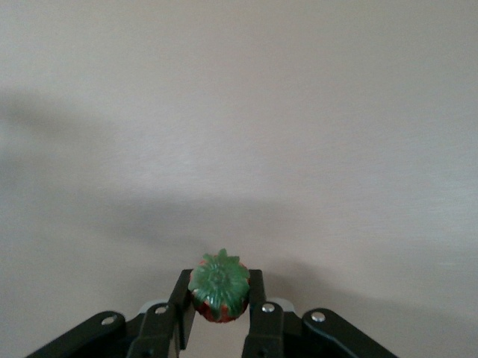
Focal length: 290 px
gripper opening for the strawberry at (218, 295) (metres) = 0.029
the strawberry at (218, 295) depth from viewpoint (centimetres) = 13.1
